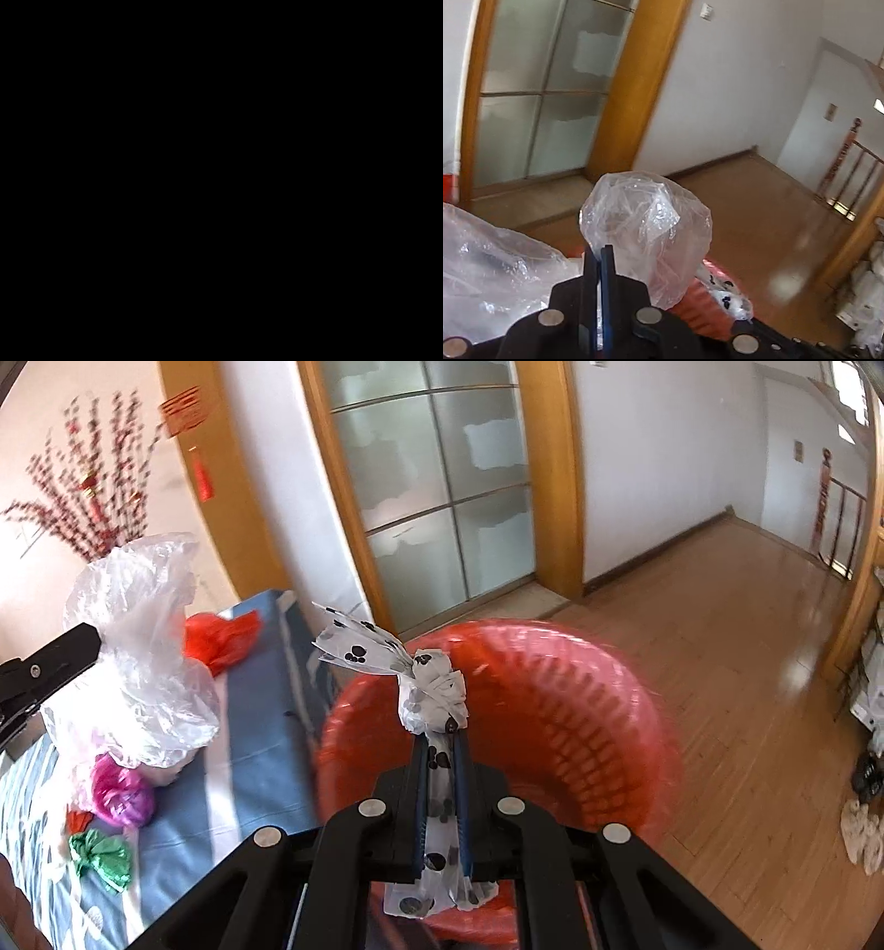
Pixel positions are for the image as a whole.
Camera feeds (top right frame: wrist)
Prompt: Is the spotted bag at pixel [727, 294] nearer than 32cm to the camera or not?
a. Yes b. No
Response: a

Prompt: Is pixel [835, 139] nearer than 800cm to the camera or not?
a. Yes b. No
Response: a

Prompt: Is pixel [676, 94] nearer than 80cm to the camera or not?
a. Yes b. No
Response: b

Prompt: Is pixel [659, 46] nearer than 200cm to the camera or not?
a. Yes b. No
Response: a

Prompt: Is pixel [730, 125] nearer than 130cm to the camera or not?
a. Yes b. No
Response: b

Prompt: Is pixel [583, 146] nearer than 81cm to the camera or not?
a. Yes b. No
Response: b

